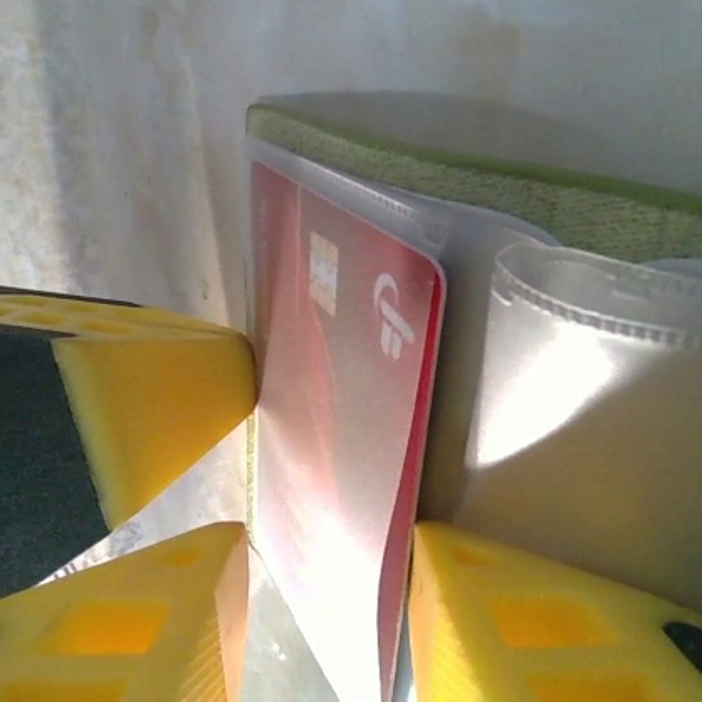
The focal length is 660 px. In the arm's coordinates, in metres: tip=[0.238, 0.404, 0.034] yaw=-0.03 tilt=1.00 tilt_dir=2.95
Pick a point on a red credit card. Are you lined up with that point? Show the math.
Red credit card: pixel (348, 383)
Where the gripper would land, going straight down: (381, 531)
Error right in the image ≈ -0.010 m
Error up in the image ≈ 0.020 m
Image right, in the arm's axes = (cos(yaw), sin(yaw)) = (cos(-0.03), sin(-0.03)) = (1.000, -0.030)
Image up, in the arm's axes = (-sin(yaw), cos(yaw)) = (0.030, 1.000)
Move = error right × image right + error up × image up = -0.010 × (1.000, -0.030) + 0.020 × (0.030, 1.000) = (-0.009, 0.020) m
Target = tip + move = (0.238, 0.404) + (-0.009, 0.020) = (0.229, 0.424) m
Distance to move = √((-0.009)² + 0.020²) = 0.022 m
Lined up (within 0.02 m)? 0.022 ≥ 0.02, so no
